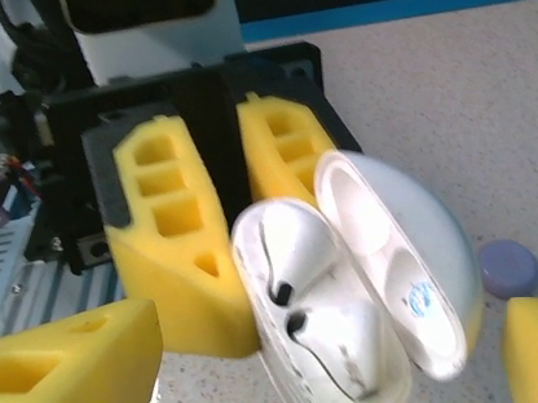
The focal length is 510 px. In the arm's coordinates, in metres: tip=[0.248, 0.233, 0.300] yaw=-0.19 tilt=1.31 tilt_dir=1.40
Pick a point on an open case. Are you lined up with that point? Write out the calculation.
Open case: at (340, 371)
Going straight down, the gripper lands at: (330, 324)
Offset right in the picture ≈ 0.002 m
Offset up in the picture ≈ -0.009 m
Picture right, in the arm's axes = (cos(yaw), sin(yaw)) = (cos(-0.19), sin(-0.19)) = (0.982, -0.189)
Picture up, in the arm's axes = (-sin(yaw), cos(yaw)) = (0.189, 0.982)
Move = offset right × picture right + offset up × picture up = 0.002 × (0.982, -0.189) + (-0.009) × (0.189, 0.982) = (0.000, -0.009) m
New position = tip + move = (0.248, 0.233) + (0.000, -0.009) = (0.248, 0.224) m
Length of the move = √(0.000² + (-0.009)²) = 0.009 m
Lined up (within 0.02 m)? 0.009 < 0.02, so yes
